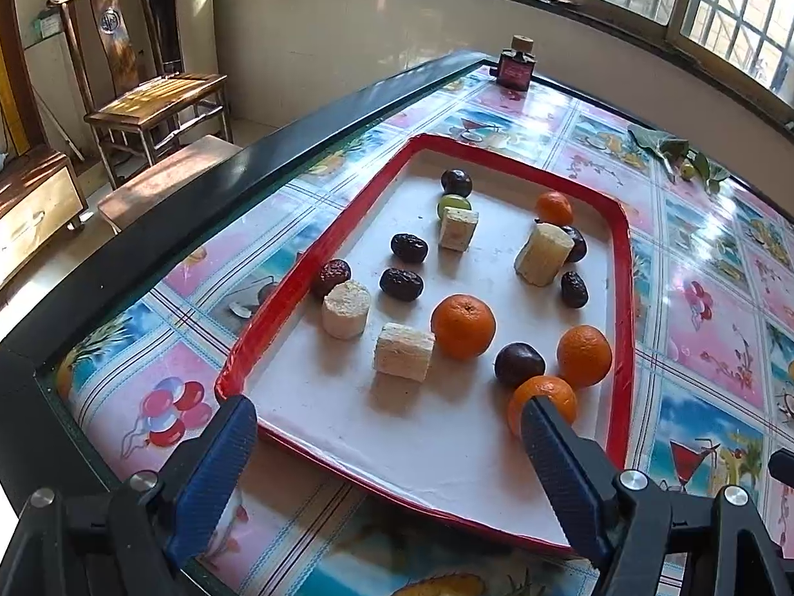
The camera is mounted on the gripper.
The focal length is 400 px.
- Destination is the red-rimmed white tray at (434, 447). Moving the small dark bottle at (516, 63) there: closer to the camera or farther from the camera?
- Closer.
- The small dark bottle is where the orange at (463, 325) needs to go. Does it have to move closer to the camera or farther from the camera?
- Farther.
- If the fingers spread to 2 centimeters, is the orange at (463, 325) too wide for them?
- Yep.
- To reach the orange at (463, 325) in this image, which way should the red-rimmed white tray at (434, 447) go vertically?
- Up.
